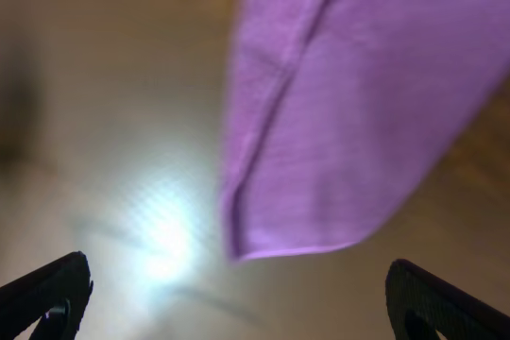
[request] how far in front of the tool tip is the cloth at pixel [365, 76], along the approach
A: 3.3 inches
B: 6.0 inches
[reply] B
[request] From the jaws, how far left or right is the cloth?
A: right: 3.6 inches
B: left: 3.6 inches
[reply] A
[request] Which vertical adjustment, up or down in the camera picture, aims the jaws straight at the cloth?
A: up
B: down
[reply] A
